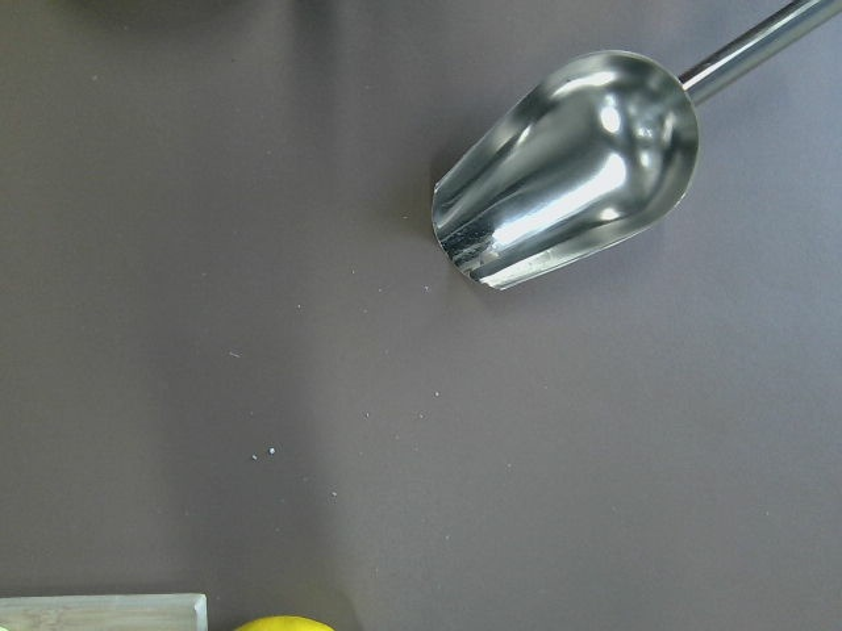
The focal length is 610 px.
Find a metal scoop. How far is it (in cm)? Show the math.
Pixel: (588, 161)
Endpoints: (580, 57), (690, 178)
Span in pixels = sqrt((690 - 580)**2 + (178 - 57)**2) = 164 px
True span ~ 8.7 cm
Distance from the camera = focal length * true span / span in pixels = 610 * 8.7 / 164 = 32.4 cm
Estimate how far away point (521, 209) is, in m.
0.341
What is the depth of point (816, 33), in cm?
36.2
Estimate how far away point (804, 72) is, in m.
0.363
